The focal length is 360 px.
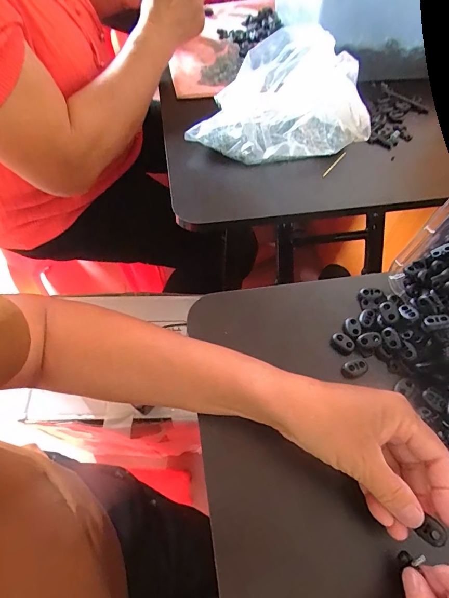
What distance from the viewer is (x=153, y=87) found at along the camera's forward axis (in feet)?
1.736

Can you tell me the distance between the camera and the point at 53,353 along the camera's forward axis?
0.283m

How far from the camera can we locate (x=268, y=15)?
0.639 metres

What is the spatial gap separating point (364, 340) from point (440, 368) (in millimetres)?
67

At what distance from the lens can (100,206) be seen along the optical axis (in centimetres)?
62.9

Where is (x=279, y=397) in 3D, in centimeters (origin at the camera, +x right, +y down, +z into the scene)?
(3.7, 6.7, 24.5)

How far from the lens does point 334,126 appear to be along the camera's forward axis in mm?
454

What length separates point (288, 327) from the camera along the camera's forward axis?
1.170ft

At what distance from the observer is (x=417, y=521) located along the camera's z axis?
23.8 centimetres

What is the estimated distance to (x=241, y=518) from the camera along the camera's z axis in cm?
29.3

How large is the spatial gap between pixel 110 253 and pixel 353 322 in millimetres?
519

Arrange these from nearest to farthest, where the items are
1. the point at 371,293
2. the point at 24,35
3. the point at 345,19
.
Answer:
1. the point at 371,293
2. the point at 24,35
3. the point at 345,19

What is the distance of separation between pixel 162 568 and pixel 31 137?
49.5 centimetres

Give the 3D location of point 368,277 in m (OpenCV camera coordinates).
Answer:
(0.150, -0.022, 0.375)

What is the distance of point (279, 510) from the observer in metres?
0.295

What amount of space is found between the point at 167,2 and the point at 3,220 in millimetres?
408

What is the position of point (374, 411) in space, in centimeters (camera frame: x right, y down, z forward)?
(10.2, 7.7, 24.5)

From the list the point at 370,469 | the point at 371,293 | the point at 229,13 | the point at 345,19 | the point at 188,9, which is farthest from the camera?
the point at 229,13

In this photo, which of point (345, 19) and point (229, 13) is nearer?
point (345, 19)

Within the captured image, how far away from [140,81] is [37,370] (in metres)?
0.411

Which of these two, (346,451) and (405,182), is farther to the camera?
(405,182)

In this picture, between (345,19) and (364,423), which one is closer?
(364,423)

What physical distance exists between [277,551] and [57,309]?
259 millimetres
